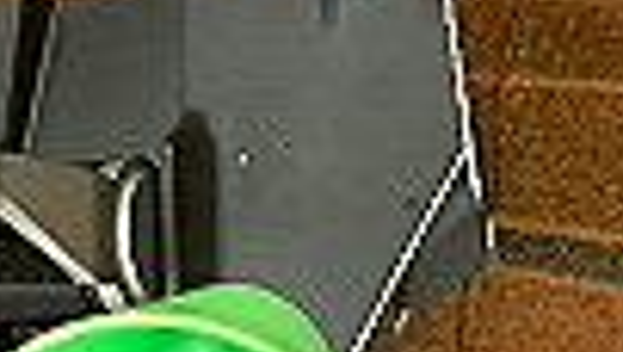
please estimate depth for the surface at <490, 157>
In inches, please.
In this image, the depth of the surface at <490, 157> is roughly 27.7 inches.
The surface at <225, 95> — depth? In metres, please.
The surface at <225, 95> is at a depth of 0.473 metres.
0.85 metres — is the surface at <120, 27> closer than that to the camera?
Yep
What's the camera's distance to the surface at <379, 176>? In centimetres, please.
The distance between the lens and the surface at <379, 176> is 42.6 centimetres.
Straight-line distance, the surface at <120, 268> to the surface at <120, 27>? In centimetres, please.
The straight-line distance between the surface at <120, 268> and the surface at <120, 27> is 31.2 centimetres.
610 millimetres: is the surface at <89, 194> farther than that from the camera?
Nope
